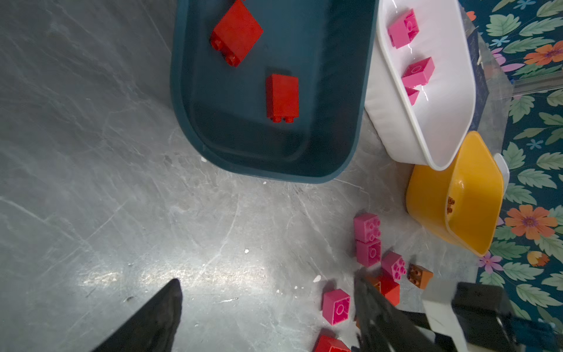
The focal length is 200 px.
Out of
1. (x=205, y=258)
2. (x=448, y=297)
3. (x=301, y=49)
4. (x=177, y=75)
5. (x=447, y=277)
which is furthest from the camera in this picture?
(x=447, y=277)

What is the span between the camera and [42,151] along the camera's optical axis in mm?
137

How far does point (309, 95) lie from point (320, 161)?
79 mm

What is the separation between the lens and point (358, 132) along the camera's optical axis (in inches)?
7.32

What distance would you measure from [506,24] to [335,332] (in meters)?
0.704

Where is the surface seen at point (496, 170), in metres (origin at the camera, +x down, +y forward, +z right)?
(-0.011, 0.377, 0.429)

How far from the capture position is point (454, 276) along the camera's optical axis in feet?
1.587

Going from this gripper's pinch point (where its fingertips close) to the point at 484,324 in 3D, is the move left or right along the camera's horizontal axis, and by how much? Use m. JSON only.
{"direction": "right", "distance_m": 0.144}

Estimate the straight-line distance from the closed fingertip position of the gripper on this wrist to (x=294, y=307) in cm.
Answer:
19.5

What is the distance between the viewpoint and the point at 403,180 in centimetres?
34.7

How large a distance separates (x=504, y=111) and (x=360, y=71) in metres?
0.691

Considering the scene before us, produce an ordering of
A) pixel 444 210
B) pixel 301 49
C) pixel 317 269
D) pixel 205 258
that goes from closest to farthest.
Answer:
pixel 205 258 < pixel 301 49 < pixel 317 269 < pixel 444 210

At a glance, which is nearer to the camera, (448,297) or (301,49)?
(448,297)

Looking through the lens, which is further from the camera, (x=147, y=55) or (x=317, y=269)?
(x=317, y=269)

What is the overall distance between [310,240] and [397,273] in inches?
7.23

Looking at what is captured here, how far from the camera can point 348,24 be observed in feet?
0.666

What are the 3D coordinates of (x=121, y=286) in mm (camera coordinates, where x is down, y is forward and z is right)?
(86, 165, -128)

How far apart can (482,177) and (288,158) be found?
45.5cm

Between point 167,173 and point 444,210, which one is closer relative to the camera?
point 167,173

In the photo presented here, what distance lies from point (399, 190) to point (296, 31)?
0.290m

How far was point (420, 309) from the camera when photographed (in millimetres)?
68

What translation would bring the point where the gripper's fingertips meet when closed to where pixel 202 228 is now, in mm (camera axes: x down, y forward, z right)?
(-3, 97, -70)

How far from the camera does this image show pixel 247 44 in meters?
0.181

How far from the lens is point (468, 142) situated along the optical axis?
1.095 feet

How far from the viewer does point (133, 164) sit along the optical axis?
162 mm

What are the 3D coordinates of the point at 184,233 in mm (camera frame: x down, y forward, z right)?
(50, 185, -84)

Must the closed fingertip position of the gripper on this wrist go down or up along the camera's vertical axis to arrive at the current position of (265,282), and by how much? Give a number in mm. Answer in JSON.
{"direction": "down", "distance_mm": 65}
